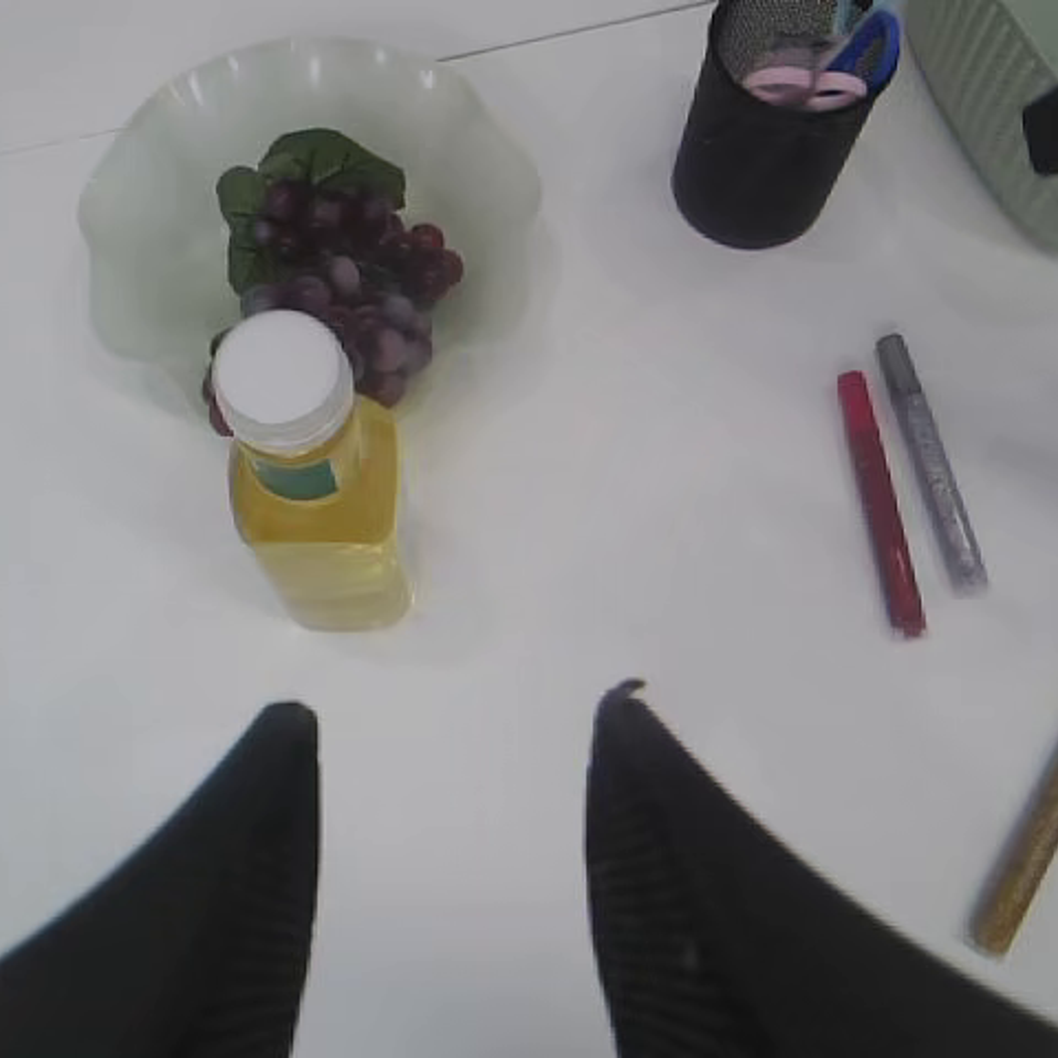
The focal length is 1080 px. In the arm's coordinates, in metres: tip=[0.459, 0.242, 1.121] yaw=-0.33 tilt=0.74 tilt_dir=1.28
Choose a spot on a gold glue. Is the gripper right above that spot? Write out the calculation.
Gold glue: at (1050, 818)
Going straight down, the gripper lands at: (465, 881)
Error right in the image ≈ 0.236 m
Error up in the image ≈ 0.027 m
Image right, in the arm's axes = (cos(yaw), sin(yaw)) = (cos(-0.33), sin(-0.33)) = (0.946, -0.324)
Image up, in the arm's axes = (-sin(yaw), cos(yaw)) = (0.324, 0.946)
Move = error right × image right + error up × image up = 0.236 × (0.946, -0.324) + 0.027 × (0.324, 0.946) = (0.232, -0.051) m
Target = tip + move = (0.459, 0.242) + (0.232, -0.051) = (0.691, 0.191) m
Length of the move = √(0.232² + (-0.051)²) = 0.238 m
Lined up (within 0.02 m)? 0.238 ≥ 0.02, so no
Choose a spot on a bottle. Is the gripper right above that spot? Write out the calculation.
Bottle: at (311, 472)
Going straight down, the gripper lands at: (465, 881)
Error right in the image ≈ -0.049 m
Error up in the image ≈ 0.118 m
Image right, in the arm's axes = (cos(yaw), sin(yaw)) = (cos(-0.33), sin(-0.33)) = (0.946, -0.324)
Image up, in the arm's axes = (-sin(yaw), cos(yaw)) = (0.324, 0.946)
Move = error right × image right + error up × image up = -0.049 × (0.946, -0.324) + 0.118 × (0.324, 0.946) = (-0.008, 0.128) m
Target = tip + move = (0.459, 0.242) + (-0.008, 0.128) = (0.451, 0.370) m
Length of the move = √((-0.008)² + 0.128²) = 0.128 m
Lined up (within 0.02 m)? 0.128 ≥ 0.02, so no
